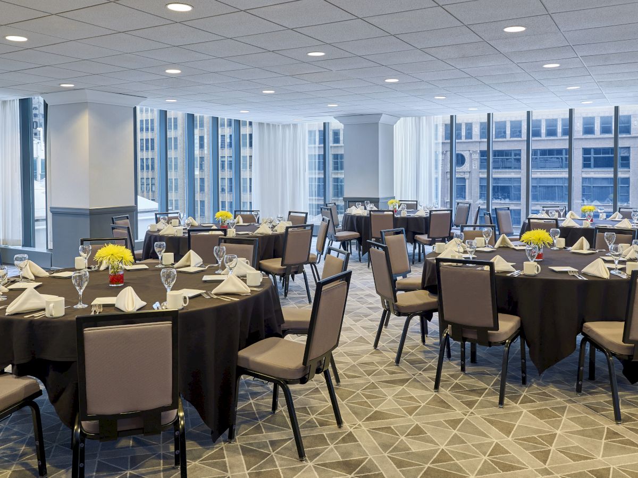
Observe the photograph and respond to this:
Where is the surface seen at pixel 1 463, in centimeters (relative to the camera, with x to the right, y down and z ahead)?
(-175, 124, 321)

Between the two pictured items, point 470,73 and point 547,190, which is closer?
point 470,73

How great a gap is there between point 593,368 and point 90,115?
8215 millimetres

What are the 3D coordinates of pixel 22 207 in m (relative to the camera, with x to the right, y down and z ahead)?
(-5.75, -0.61, 11.30)

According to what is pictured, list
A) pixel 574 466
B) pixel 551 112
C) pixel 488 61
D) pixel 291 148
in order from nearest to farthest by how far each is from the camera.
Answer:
1. pixel 574 466
2. pixel 488 61
3. pixel 551 112
4. pixel 291 148

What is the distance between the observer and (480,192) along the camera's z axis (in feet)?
46.2

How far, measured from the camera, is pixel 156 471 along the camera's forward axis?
10.2 feet

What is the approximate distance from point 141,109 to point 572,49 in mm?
8203

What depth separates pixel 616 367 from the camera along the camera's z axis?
15.5ft

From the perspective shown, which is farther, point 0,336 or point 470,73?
point 470,73

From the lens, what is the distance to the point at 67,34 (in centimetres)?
572

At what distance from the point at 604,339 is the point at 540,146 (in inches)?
406

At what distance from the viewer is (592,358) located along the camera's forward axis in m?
4.52

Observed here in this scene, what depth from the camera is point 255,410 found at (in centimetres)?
398

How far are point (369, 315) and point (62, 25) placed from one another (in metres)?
4.32

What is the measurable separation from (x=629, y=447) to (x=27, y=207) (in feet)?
36.5

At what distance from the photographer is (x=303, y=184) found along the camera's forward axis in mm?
16156

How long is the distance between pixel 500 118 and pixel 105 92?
882 cm

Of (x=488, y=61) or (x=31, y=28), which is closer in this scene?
(x=31, y=28)

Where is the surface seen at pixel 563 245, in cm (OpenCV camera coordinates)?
(252, 6, 600)

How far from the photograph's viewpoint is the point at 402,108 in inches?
481

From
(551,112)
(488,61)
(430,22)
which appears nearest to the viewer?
(430,22)

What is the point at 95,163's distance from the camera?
9617 mm
